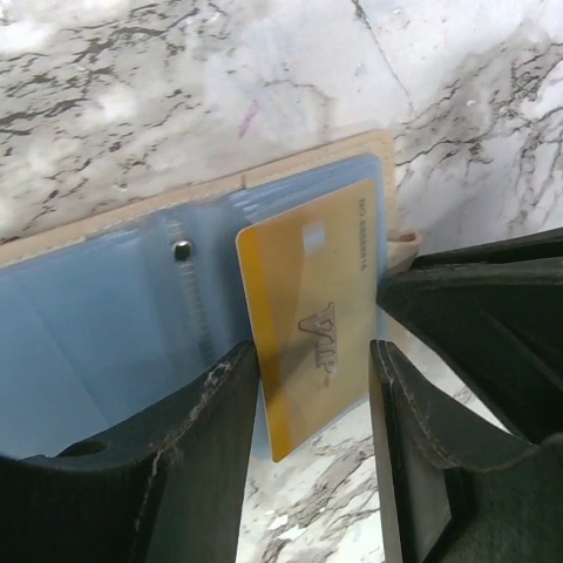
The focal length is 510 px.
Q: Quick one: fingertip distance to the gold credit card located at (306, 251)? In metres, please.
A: Around 0.030 metres to the gold credit card.
